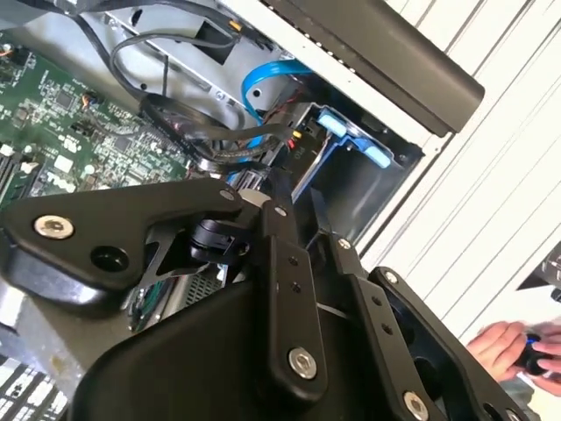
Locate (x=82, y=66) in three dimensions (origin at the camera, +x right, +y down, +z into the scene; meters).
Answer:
(-0.176, -0.128, 0.309)

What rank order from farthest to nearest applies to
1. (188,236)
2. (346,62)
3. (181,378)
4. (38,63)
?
(38,63), (346,62), (188,236), (181,378)

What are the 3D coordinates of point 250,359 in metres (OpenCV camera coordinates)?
(-0.006, 0.031, 0.071)

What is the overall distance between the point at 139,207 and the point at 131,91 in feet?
0.865

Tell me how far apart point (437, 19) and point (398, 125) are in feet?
0.685

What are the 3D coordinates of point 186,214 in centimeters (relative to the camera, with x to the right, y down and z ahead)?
(-2.7, 0.2, 9.9)

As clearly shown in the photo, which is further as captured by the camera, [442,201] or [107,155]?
[442,201]

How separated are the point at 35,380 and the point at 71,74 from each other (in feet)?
1.042

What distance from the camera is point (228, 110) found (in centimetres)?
33.0

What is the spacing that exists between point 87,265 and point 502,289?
478 millimetres

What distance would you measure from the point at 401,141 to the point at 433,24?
0.199 m

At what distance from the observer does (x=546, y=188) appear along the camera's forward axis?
1.246 ft

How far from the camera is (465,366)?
0.089 m

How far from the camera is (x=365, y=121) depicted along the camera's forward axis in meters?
0.194

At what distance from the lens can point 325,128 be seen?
0.659 feet

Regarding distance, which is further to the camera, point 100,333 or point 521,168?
point 521,168

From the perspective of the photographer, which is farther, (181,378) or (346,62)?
(346,62)

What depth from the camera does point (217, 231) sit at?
0.368ft

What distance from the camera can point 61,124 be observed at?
1.019ft

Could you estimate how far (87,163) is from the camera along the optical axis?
1.056 ft

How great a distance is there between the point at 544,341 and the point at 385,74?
60.8 centimetres

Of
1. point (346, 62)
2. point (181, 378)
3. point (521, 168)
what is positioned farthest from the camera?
point (521, 168)

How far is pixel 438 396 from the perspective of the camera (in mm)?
91
